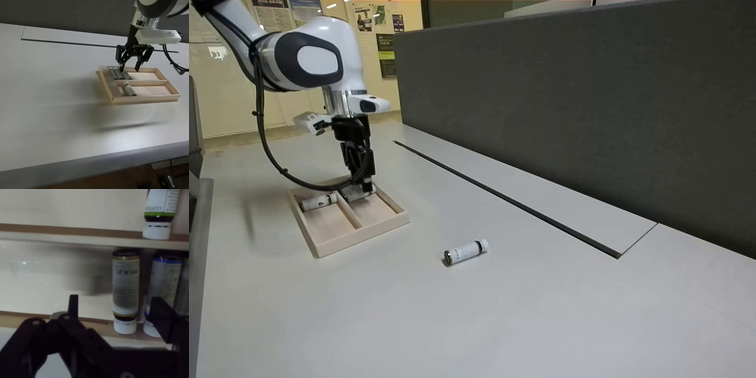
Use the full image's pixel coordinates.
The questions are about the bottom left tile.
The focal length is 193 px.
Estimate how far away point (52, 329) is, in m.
0.118
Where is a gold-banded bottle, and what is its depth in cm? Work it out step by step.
Location: (125, 286)
Edge pixels: (126, 249), (126, 334)
Apparent size = 334 - 249 = 85 px
Physical size ~ 8.1 cm
Depth = focal length * physical size / apparent size = 193 * 8.1 / 85 = 18.4 cm
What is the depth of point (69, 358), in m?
0.111
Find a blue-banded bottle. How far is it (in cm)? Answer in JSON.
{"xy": [164, 277], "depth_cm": 16.5}
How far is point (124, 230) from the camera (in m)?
0.177
